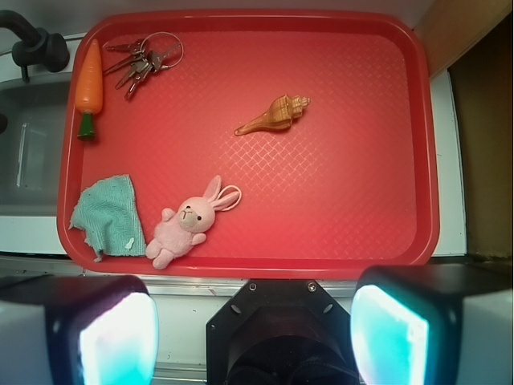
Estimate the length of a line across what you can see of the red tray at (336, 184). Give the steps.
Physical span ≈ 41.8 cm
Opposite edges: (63, 145), (434, 145)
Span in the image = 434 − 63 = 371 px
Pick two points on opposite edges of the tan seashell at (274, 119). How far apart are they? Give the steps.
Physical span ≈ 2.8 cm
Opposite edges: (267, 110), (282, 130)
Span in the image = √((282 − 267)² + (130 − 110)²) = 25 px
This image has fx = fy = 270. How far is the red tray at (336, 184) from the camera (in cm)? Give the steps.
Depth = focal length × physical span ÷ span in the image = 270 × 41.8 ÷ 371 = 30.4 cm
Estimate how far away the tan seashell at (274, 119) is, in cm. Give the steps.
Depth = focal length × physical span ÷ span in the image = 270 × 2.8 ÷ 25 = 30.2 cm
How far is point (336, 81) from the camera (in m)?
0.30
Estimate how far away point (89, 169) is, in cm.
30.5
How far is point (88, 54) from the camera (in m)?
0.30
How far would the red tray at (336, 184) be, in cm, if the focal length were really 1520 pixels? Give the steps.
Depth = focal length × physical span ÷ span in the image = 1520 × 41.8 ÷ 371 = 171.3 cm
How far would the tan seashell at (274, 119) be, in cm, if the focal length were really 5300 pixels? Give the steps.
Depth = focal length × physical span ÷ span in the image = 5300 × 2.8 ÷ 25 = 593.6 cm
